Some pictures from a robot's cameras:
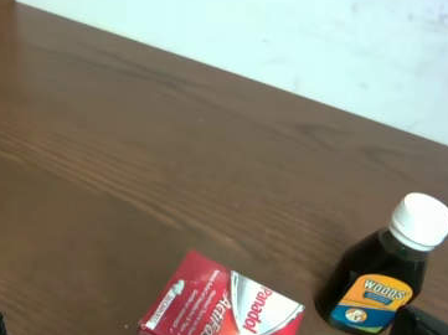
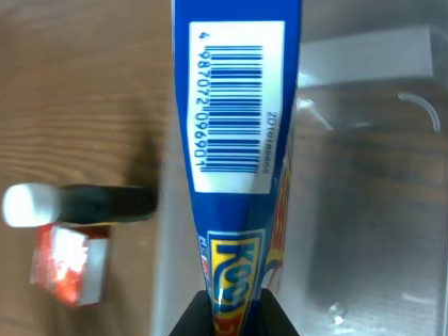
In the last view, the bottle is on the left.
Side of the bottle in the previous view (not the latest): right.
